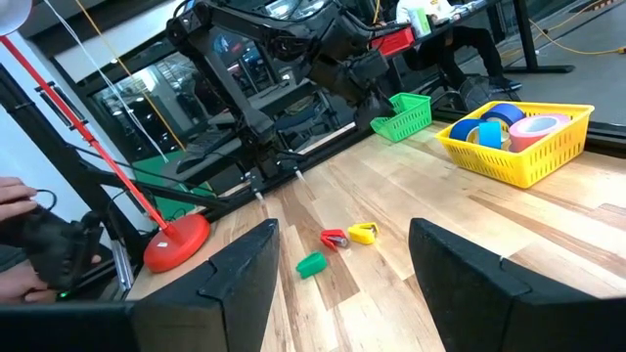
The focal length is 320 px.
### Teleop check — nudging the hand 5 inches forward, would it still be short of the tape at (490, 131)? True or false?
true

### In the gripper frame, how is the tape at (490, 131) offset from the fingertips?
right 8.1 inches, then down 1.3 inches, then forward 11.8 inches

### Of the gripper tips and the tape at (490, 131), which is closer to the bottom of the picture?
the gripper tips

